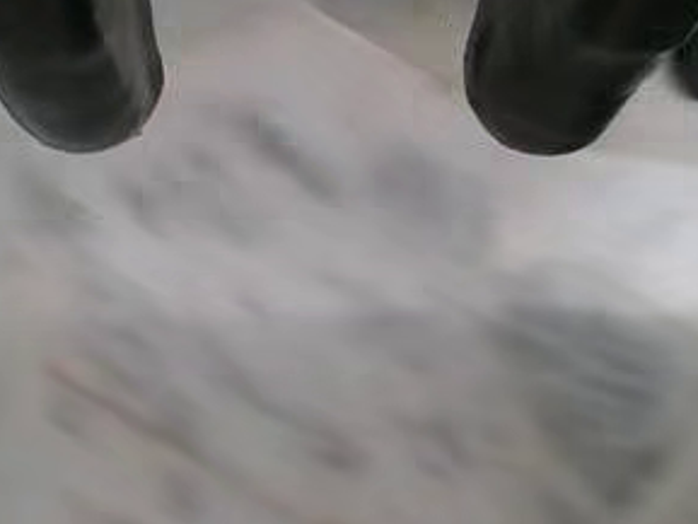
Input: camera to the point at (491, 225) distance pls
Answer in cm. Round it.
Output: 65 centimetres
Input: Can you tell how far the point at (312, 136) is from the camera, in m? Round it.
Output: 0.63 metres
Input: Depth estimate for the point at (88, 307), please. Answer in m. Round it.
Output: 0.64 metres
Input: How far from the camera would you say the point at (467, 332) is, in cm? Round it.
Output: 67 centimetres
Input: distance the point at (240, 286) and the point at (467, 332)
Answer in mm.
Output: 158 millimetres
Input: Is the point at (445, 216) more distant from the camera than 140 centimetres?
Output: no
